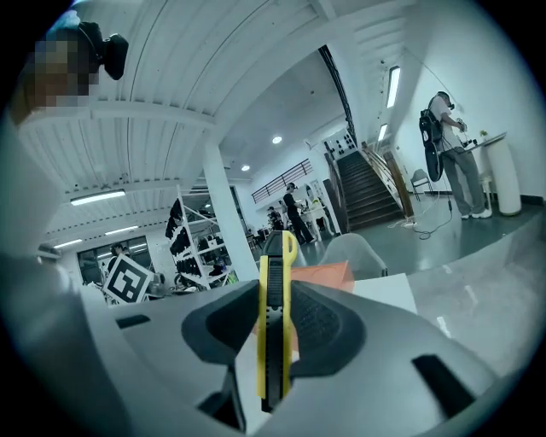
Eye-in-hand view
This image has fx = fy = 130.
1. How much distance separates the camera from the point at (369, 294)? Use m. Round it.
0.26
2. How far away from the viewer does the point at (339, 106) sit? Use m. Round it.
4.80
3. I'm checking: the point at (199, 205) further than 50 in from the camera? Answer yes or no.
yes
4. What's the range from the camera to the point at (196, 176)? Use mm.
2541
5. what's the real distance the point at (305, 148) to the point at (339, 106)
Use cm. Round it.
287
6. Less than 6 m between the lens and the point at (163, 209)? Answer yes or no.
yes
